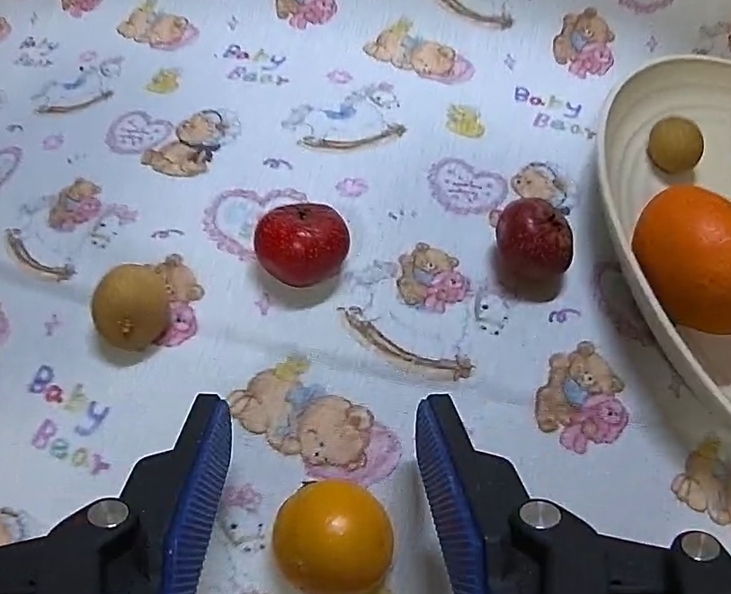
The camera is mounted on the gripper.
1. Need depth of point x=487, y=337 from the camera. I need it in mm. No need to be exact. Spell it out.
one hundred sixty-one millimetres
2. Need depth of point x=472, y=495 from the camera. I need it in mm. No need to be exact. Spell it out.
eighty-six millimetres
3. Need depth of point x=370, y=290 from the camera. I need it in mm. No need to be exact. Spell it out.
one hundred sixty-nine millimetres
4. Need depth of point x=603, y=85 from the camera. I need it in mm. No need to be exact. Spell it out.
two hundred twenty-one millimetres
